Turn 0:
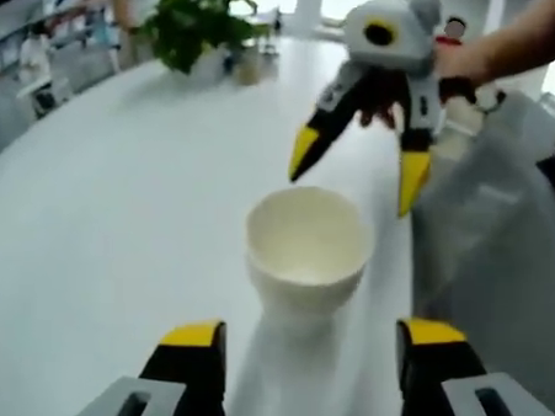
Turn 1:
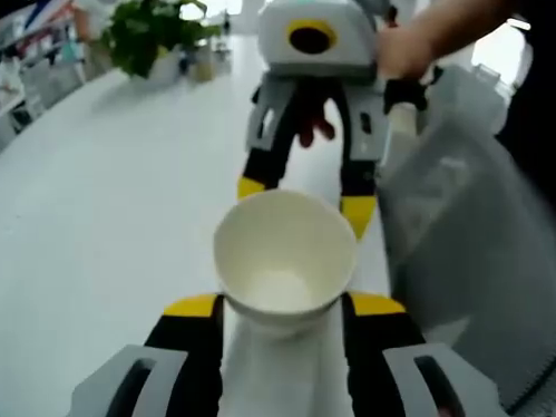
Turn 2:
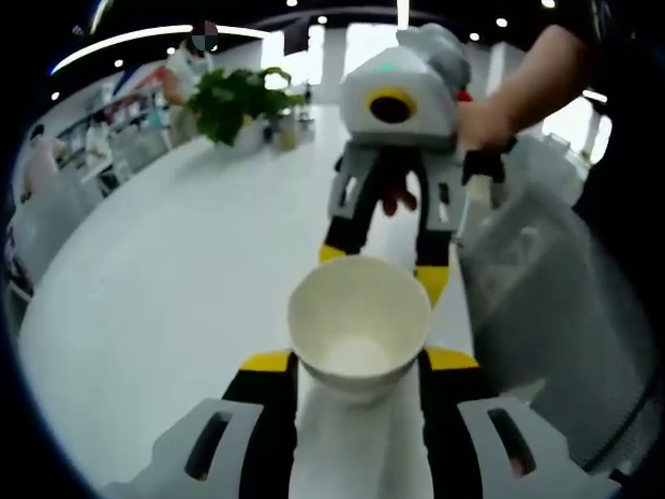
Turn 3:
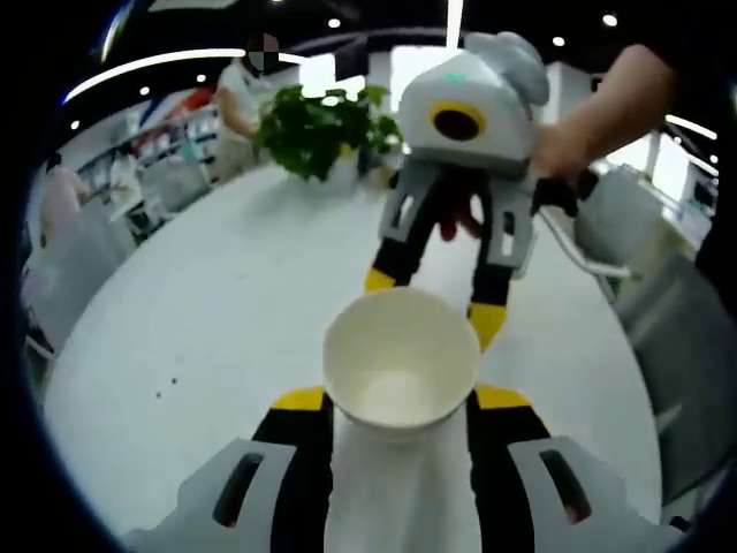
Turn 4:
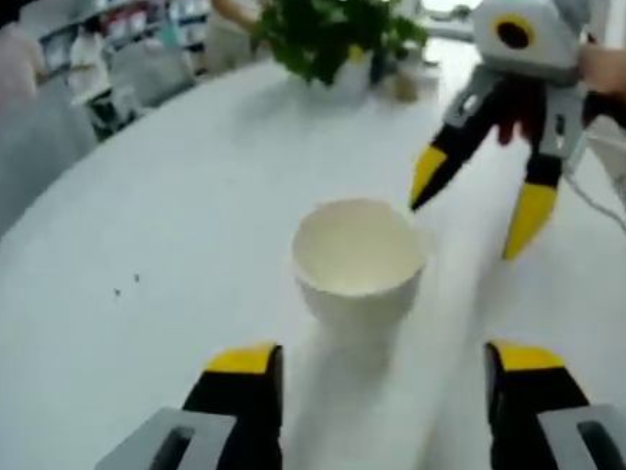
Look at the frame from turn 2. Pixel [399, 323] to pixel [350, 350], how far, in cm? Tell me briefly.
The distance is about 3.7 centimetres.
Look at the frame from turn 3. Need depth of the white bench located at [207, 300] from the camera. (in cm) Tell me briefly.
The white bench located at [207, 300] sits about 29.2 centimetres away.
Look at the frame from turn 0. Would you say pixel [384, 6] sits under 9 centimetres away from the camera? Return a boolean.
false
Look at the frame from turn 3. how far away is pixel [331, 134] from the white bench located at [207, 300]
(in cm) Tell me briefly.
That's roughly 39.8 centimetres.
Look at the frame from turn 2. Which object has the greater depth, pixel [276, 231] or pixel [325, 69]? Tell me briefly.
Pixel [325, 69] is further away.
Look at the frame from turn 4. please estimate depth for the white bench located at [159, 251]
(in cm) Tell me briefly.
34.9 centimetres, roughly.
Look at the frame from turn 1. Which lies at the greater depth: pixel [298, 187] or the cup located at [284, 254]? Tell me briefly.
Pixel [298, 187] is the more distant one.
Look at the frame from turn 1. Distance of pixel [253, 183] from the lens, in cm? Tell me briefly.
Looks like 16.5 centimetres.
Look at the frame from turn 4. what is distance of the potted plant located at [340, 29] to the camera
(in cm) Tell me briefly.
Its depth is about 47.0 centimetres.
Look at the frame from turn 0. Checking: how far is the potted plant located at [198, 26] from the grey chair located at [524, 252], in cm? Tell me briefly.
Best guess: 75.1 centimetres.
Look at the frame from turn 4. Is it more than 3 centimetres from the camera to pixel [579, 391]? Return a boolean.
true
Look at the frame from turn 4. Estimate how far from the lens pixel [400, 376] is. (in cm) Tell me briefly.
I'd say 20.9 centimetres.
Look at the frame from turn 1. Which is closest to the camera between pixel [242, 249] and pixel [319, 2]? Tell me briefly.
Pixel [319, 2], I think.
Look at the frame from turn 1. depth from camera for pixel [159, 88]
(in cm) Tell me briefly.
It's about 58.9 centimetres away.
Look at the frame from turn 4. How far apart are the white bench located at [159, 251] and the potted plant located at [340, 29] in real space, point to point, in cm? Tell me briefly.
Around 47.4 centimetres.
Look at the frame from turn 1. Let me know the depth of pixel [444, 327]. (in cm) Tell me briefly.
Somewhere near 17.0 centimetres.
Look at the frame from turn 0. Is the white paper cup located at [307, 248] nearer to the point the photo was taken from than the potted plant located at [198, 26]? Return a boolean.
true
